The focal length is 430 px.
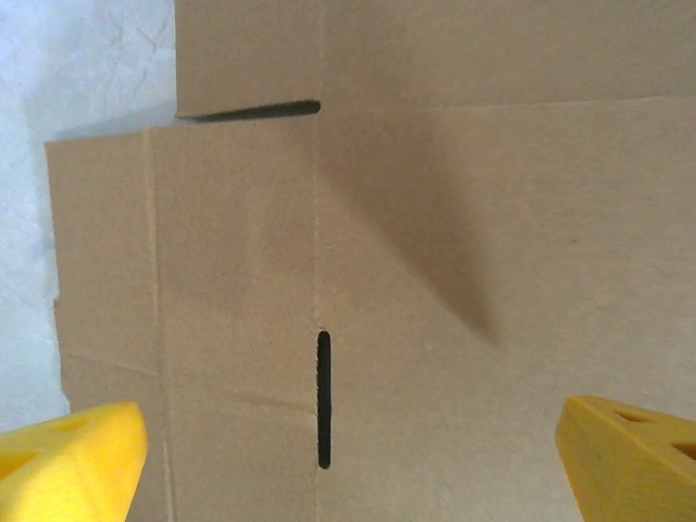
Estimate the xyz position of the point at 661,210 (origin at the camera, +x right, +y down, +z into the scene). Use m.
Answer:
(0.076, -0.012, 0.101)

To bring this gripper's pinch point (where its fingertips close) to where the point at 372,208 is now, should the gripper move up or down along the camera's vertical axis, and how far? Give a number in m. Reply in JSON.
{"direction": "up", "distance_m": 0.049}

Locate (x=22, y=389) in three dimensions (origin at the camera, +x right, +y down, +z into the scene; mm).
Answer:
(-125, 50, 165)

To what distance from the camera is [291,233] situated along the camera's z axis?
0.119 meters

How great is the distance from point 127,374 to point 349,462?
8.5cm

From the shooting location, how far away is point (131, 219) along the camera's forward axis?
0.142m

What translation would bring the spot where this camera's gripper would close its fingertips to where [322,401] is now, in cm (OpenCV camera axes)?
(-0.7, 0.5, 3.0)

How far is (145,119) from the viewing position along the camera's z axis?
13.7 cm

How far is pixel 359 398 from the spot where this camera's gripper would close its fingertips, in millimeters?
27

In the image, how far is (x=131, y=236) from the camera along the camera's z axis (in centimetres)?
14.3

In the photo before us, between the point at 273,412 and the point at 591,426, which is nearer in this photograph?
the point at 591,426

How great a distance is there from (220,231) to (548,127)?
0.093 meters

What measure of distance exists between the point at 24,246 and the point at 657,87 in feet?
0.666

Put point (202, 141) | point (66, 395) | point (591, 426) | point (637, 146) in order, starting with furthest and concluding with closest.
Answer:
point (66, 395)
point (202, 141)
point (637, 146)
point (591, 426)

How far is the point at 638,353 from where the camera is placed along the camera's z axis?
0.104 meters

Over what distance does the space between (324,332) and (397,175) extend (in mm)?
47

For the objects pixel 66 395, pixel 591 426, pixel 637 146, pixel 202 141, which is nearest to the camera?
pixel 591 426

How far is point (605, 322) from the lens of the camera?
0.105 meters

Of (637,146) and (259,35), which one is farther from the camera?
(259,35)

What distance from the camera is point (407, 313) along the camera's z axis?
4.44 inches

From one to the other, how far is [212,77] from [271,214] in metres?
0.048

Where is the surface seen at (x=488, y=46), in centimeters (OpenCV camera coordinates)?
(3.7, -5.6, 10.9)

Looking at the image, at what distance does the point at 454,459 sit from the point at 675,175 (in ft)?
0.295

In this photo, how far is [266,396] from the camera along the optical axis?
0.128 meters

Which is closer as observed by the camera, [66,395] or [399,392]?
[399,392]

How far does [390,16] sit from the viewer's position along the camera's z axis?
11.4 cm

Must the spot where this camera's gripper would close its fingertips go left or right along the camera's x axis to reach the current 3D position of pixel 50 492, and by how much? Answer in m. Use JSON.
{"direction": "left", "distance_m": 0.047}
